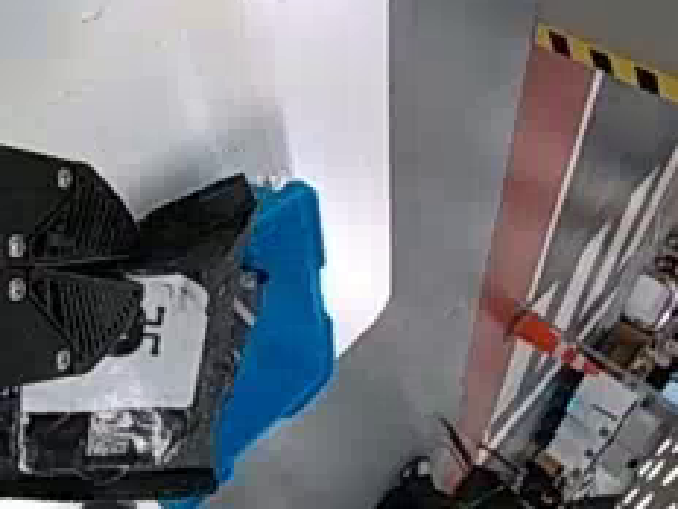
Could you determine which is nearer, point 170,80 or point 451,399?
point 170,80

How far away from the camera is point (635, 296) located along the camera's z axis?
8796mm

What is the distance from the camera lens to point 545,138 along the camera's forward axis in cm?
341.5

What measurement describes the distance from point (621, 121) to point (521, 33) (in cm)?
208.7

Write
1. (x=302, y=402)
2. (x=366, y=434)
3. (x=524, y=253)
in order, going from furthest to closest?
(x=524, y=253) > (x=366, y=434) > (x=302, y=402)

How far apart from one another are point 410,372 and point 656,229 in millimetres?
5418

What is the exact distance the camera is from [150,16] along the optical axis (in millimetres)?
406

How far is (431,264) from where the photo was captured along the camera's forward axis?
10.462ft

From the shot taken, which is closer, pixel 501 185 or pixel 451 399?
pixel 501 185

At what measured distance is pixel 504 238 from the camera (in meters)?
3.796

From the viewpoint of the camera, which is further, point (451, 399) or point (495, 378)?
point (495, 378)

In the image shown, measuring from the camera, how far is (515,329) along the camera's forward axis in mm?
5085

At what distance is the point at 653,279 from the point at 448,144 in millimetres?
7266

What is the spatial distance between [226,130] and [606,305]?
27.028 ft

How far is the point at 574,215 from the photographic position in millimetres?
4673

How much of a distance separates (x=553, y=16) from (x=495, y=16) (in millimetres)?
314

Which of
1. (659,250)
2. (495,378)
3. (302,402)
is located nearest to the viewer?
(302,402)

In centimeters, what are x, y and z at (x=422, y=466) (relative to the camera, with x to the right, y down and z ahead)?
(68.5, 174.7, 516.5)

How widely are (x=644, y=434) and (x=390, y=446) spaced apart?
5.620m

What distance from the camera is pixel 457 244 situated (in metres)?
3.289

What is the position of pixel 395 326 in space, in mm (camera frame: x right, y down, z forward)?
(296, 375, 3294)

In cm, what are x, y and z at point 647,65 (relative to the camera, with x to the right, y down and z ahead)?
(114.6, -70.2, 235.2)

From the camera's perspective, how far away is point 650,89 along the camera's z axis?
239.1cm
